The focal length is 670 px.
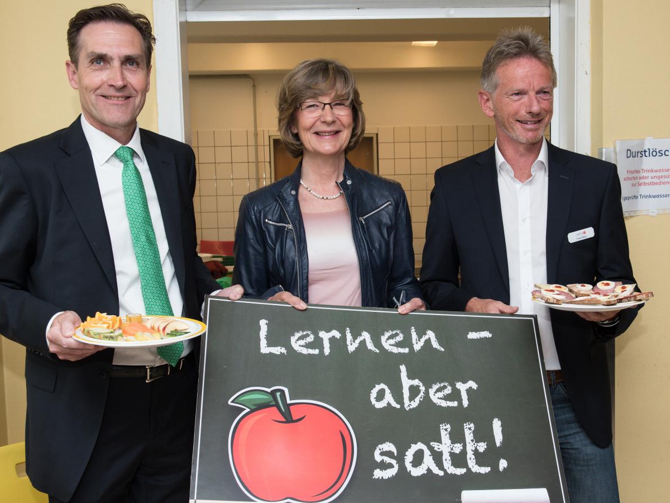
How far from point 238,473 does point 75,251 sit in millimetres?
663

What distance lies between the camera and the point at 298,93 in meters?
2.02

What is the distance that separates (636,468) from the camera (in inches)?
99.1

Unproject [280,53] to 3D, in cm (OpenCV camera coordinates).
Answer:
(-53, -191, 647)

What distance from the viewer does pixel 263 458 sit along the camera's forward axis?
60.9 inches

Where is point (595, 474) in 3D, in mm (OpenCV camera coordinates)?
(733, 628, 1871)

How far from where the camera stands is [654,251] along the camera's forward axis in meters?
2.45

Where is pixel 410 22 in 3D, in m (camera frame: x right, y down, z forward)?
(0.50, -1.52, 4.43)

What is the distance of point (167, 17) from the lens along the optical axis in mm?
2373

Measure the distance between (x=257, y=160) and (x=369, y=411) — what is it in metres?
5.50

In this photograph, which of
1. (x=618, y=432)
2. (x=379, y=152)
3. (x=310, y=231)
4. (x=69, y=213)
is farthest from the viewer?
(x=379, y=152)

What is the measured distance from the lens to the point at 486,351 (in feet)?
5.63

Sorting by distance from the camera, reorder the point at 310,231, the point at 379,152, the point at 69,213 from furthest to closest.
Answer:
the point at 379,152
the point at 310,231
the point at 69,213

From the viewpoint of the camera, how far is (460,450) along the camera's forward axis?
1596 mm

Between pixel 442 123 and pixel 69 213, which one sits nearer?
pixel 69 213

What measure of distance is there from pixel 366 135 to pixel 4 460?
214 inches

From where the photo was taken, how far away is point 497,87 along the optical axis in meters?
1.96

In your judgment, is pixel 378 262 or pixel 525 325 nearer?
pixel 525 325

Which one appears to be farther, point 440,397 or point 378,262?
point 378,262

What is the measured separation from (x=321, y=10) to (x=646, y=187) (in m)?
1.39

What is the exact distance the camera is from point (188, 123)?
2506 millimetres

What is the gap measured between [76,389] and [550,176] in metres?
1.40

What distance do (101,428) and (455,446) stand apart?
0.88 metres
